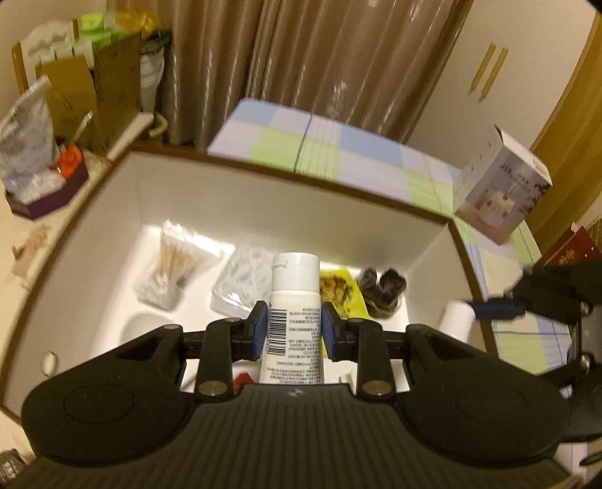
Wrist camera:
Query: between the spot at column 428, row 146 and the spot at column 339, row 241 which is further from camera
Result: the spot at column 428, row 146
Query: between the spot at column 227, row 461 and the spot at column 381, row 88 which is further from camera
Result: the spot at column 381, row 88
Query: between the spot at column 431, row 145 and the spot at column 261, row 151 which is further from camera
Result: the spot at column 431, row 145
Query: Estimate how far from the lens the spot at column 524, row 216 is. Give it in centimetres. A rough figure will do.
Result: 40 centimetres
